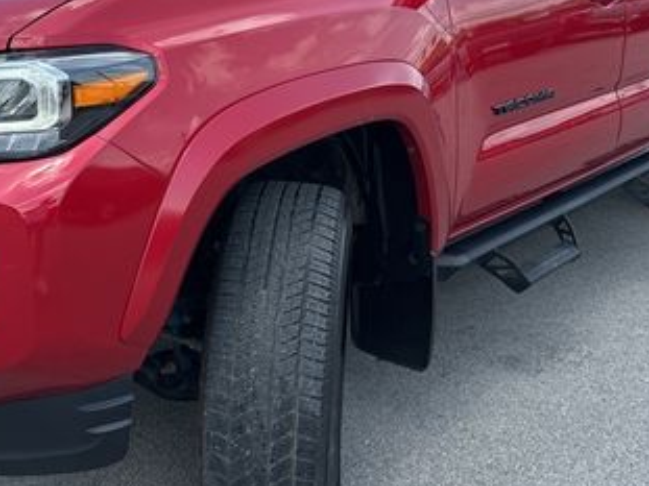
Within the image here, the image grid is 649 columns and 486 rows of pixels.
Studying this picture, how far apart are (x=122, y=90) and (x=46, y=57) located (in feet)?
0.49

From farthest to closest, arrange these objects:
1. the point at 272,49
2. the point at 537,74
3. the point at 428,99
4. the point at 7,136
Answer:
the point at 537,74
the point at 428,99
the point at 272,49
the point at 7,136

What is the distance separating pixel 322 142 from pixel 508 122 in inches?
29.6

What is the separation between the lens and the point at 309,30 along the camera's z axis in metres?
2.14

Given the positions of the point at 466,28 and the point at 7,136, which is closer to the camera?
the point at 7,136

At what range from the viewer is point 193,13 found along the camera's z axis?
6.31ft

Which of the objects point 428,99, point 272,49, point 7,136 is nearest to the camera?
point 7,136

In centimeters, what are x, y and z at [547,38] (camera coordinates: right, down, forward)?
(66, -61, 300)

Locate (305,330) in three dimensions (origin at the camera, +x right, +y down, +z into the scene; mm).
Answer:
(-42, 183, 2121)

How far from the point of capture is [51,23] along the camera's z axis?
174cm

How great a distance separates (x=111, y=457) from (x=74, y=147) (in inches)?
25.7

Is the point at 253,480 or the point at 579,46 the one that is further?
the point at 579,46

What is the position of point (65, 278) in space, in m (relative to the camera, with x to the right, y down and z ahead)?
(-0.46, 0.06, 1.73)

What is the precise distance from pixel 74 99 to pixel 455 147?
1.19 metres

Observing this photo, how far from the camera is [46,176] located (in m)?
1.68

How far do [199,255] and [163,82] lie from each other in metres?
0.52

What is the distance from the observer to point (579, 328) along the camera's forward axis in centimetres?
366

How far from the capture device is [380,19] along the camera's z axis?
2.32 metres

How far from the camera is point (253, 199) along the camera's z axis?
216 centimetres

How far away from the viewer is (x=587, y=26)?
3.22 m

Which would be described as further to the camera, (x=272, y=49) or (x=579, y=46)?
(x=579, y=46)

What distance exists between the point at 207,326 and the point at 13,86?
698 mm

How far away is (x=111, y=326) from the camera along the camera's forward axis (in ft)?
5.99
